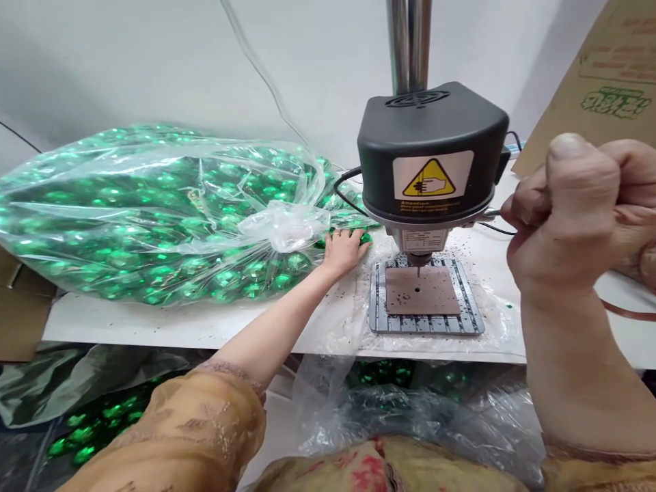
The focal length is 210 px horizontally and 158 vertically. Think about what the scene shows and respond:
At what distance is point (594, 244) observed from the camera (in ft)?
0.275

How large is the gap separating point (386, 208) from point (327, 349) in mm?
334

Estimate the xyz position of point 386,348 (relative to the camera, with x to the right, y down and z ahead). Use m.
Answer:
(0.094, 0.213, 0.326)

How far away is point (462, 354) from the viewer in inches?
11.34

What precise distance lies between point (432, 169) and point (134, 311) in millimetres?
741

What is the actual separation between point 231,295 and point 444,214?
0.449 meters

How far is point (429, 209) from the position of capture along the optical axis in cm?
12.2

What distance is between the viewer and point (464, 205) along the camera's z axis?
0.119m

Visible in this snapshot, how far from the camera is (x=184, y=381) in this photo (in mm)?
231

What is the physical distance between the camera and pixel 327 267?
0.375 meters

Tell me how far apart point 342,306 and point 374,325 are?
8.5cm

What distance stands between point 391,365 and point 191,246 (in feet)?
2.128

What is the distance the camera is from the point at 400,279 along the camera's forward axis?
0.375 meters

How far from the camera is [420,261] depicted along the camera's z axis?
0.800ft

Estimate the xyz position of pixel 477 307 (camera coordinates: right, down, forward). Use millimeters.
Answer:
(237, 129, 309)

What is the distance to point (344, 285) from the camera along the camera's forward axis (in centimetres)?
44.3

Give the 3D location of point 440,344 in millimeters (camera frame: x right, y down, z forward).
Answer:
(171, 198, 304)
